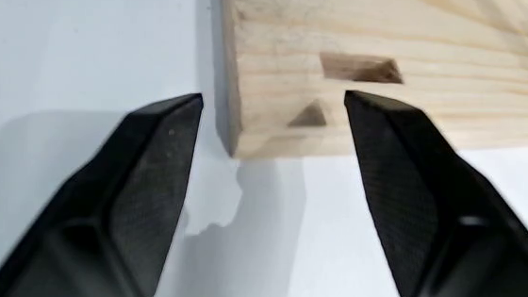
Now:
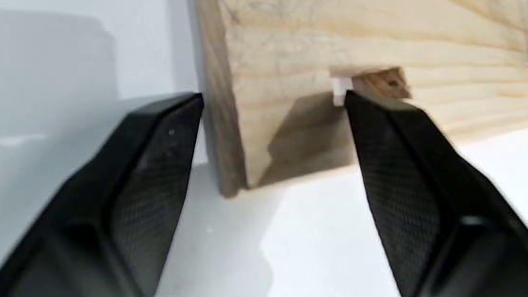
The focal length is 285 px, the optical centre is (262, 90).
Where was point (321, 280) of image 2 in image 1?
out of view
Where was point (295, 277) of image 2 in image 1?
out of view
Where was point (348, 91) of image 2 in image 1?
on the gripper
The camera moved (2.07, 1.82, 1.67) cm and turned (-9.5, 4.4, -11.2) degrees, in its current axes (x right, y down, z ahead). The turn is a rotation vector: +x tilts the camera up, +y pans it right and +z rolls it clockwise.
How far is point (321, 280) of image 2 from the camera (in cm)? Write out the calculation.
Same point in image 1: out of view, so can't triangulate
Depth by eye ~ 9.7 cm
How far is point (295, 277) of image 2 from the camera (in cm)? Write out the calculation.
Same point in image 1: out of view, so can't triangulate
Depth by eye ~ 9.3 cm
